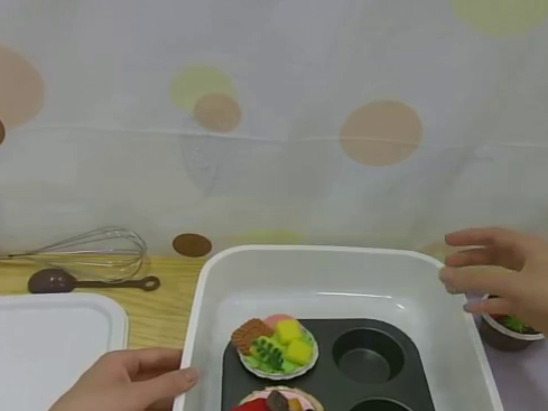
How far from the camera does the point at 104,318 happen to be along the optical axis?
54.2cm

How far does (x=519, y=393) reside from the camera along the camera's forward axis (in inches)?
19.32

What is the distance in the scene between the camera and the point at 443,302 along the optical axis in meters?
0.554

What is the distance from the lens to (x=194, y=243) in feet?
2.024

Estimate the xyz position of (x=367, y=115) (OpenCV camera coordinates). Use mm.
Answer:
(83, -86, 503)

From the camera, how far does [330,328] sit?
20.76 inches

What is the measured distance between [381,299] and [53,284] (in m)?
0.348

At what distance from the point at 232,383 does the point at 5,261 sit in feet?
1.023

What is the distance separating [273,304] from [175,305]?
105mm

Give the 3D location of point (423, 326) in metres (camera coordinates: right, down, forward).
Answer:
(0.149, 0.134, 0.538)

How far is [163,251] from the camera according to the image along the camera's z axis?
0.620m

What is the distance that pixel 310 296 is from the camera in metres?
0.569

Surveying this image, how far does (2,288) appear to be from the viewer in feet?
1.957

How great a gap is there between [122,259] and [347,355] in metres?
0.264

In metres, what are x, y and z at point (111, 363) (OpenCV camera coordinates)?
(-0.123, 0.134, 0.410)

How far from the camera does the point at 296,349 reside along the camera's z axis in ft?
1.529
